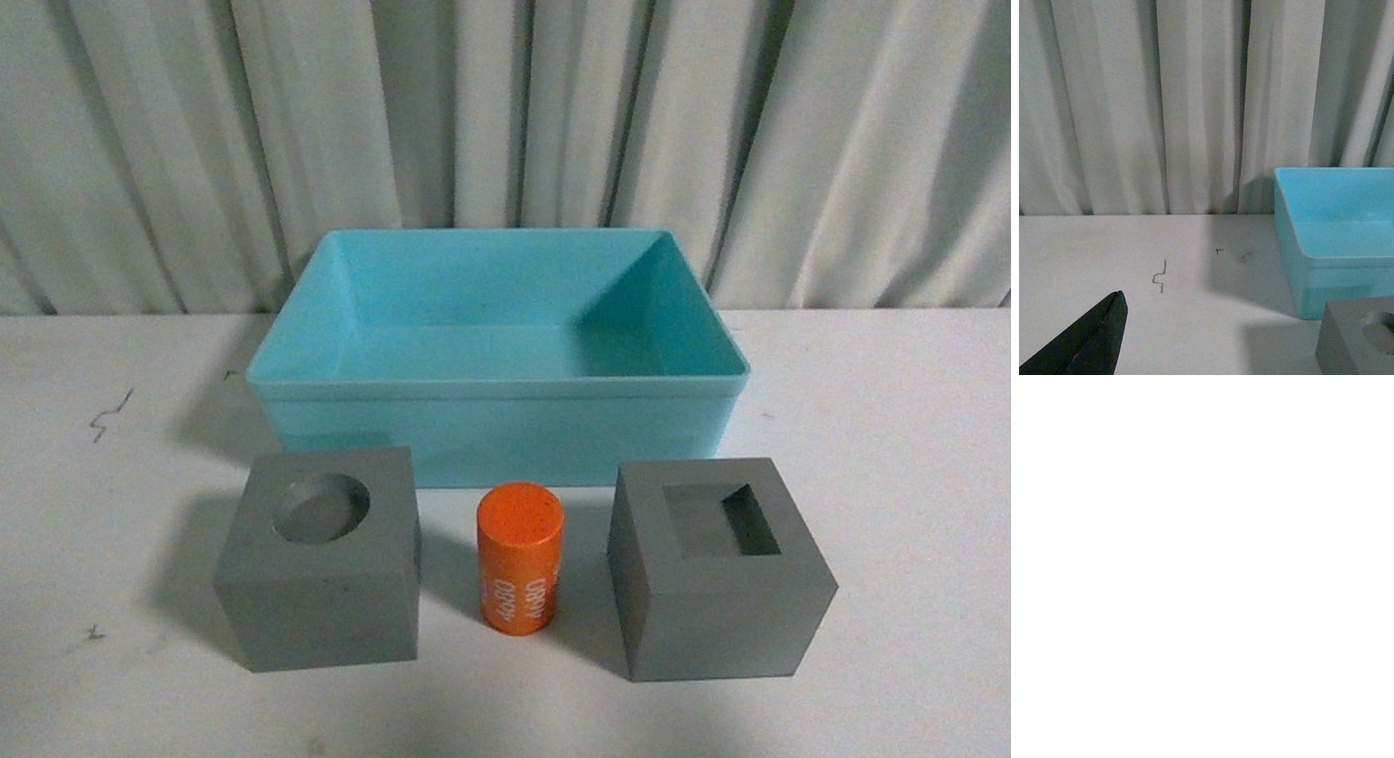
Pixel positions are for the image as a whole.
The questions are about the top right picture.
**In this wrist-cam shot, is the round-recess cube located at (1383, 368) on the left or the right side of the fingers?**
right

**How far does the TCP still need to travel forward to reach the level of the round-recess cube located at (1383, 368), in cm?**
10.8

